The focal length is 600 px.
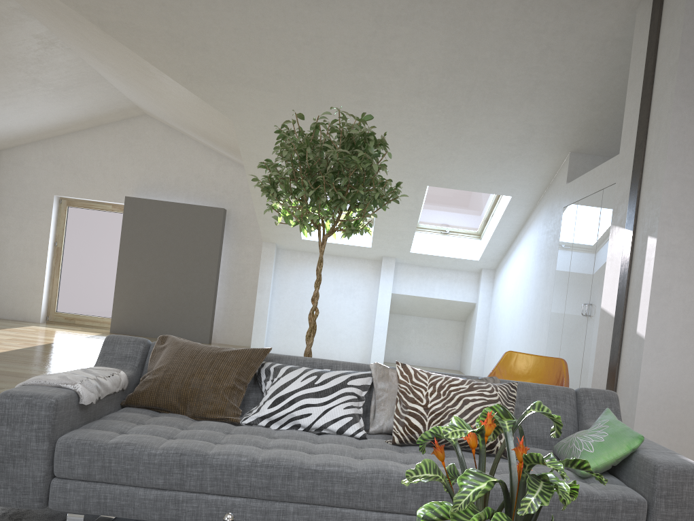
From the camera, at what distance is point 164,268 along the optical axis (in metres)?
10.1

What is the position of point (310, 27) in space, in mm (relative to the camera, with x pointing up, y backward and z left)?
(2012, -5461, 304)

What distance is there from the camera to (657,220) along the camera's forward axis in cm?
390

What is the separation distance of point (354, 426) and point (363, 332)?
6931 mm

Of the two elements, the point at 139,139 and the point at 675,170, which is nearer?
the point at 675,170

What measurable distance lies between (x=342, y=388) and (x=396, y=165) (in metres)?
4.83

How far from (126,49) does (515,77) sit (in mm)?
3709

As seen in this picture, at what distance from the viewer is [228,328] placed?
10.3 meters

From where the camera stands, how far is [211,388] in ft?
8.59

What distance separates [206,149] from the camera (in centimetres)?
1056

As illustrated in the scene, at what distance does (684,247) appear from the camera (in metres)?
3.87

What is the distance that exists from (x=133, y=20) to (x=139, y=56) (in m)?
0.45

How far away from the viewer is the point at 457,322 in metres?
10.2

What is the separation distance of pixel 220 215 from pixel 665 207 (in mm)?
7533

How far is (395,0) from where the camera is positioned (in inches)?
200

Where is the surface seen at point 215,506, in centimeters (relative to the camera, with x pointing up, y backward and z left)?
(-85, -207, 46)

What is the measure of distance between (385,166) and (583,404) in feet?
5.23

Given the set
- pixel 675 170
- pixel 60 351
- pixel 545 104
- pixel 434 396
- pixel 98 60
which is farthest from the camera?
pixel 98 60

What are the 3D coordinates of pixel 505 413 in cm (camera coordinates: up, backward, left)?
(-36, -136, -37)

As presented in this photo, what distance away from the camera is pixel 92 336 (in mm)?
9239

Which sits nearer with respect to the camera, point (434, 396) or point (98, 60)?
point (434, 396)

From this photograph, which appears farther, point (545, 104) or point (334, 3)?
point (545, 104)

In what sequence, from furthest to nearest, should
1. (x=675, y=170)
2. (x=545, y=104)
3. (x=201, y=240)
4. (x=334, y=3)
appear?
(x=201, y=240) → (x=545, y=104) → (x=334, y=3) → (x=675, y=170)
